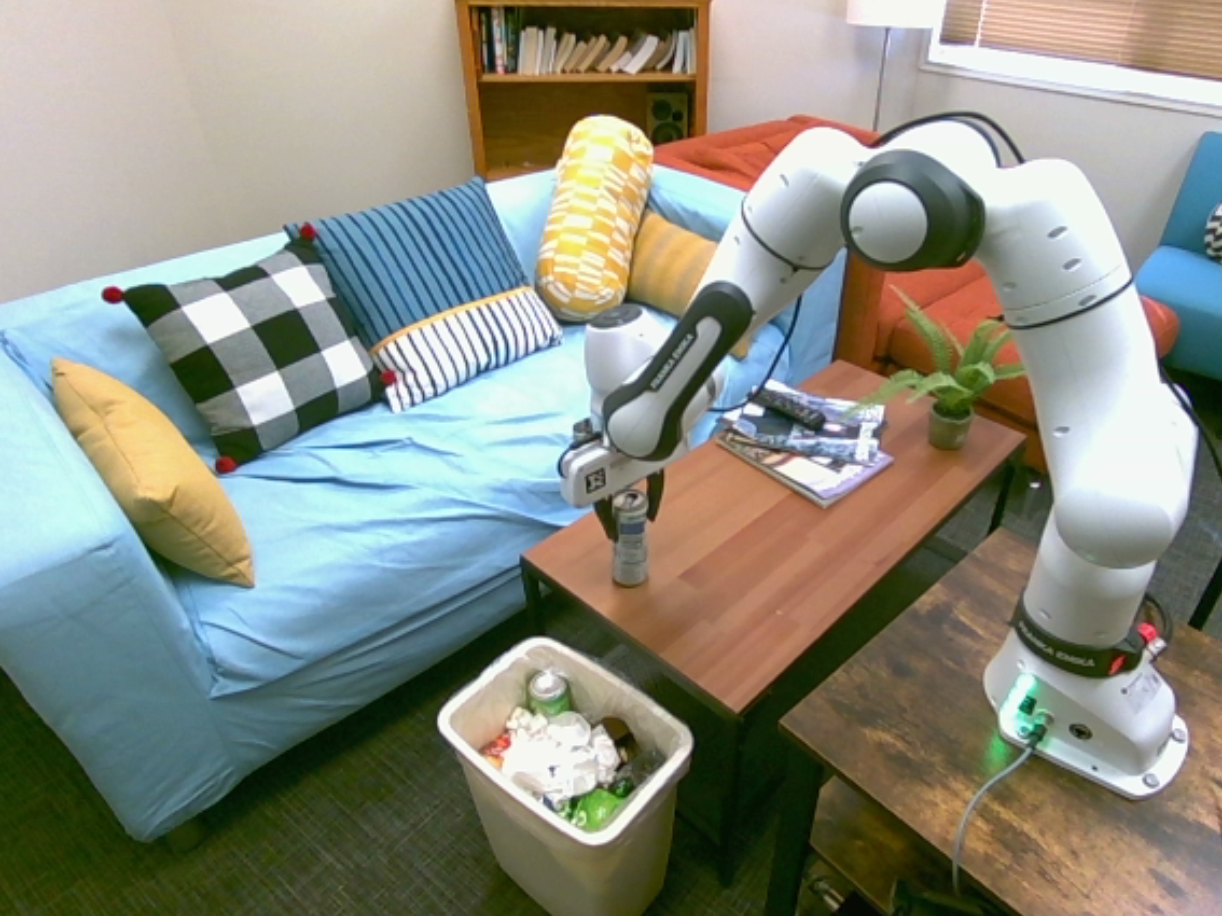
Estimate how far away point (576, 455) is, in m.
1.119
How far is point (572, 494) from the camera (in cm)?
113.2
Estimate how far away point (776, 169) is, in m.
0.836
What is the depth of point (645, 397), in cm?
95.6
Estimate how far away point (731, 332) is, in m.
0.888
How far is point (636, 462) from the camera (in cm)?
117.7
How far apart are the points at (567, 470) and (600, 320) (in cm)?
20.6
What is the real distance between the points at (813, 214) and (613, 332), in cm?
31.0
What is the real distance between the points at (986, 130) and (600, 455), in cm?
59.4
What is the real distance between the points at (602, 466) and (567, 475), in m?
0.048
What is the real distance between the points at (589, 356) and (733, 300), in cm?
25.6
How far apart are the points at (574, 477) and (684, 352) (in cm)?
28.5
